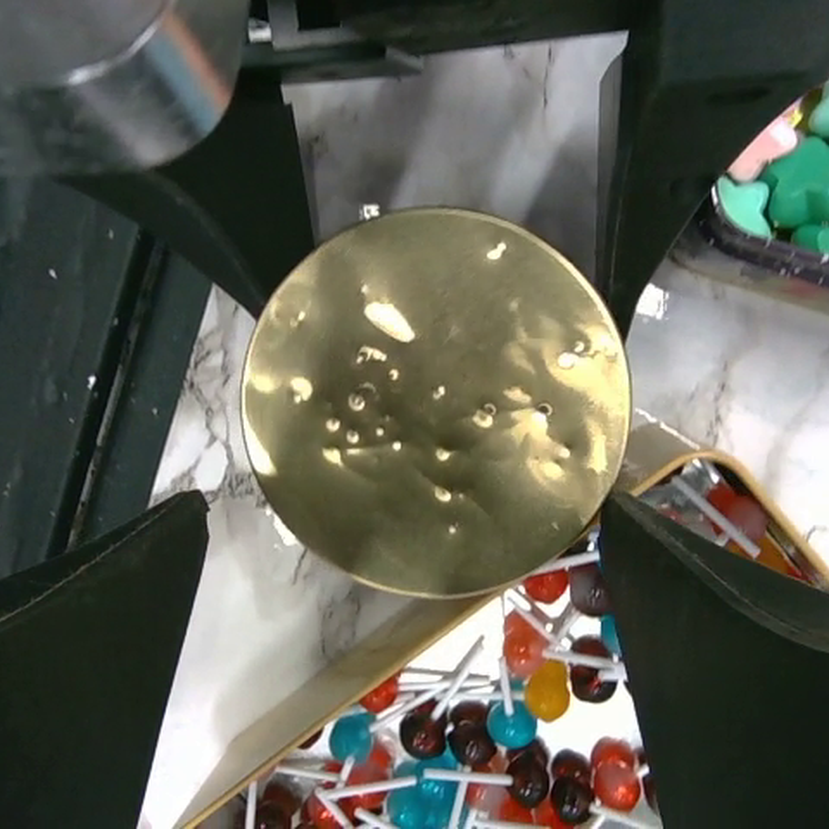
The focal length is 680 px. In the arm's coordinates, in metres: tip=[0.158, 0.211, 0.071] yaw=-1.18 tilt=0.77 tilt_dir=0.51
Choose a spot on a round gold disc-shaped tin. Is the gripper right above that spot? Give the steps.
Round gold disc-shaped tin: pixel (434, 384)
Spot straight below the gripper: (398, 507)
Offset right in the image: about 0.009 m
Offset up in the image: about 0.027 m
Image right, in the arm's axes = (cos(yaw), sin(yaw)) = (cos(-1.18), sin(-1.18)) = (0.381, -0.925)
Image up, in the arm's axes = (-sin(yaw), cos(yaw)) = (0.925, 0.381)
Move = offset right * image right + offset up * image up = 0.009 * (0.381, -0.925) + 0.027 * (0.925, 0.381) = (0.028, 0.002) m
Target = tip + move = (0.158, 0.211) + (0.028, 0.002) = (0.186, 0.213) m
Distance to move = sqrt(0.028^2 + 0.002^2) = 0.028 m
Lined up (within 0.02 m)? 0.028 >= 0.02, so no
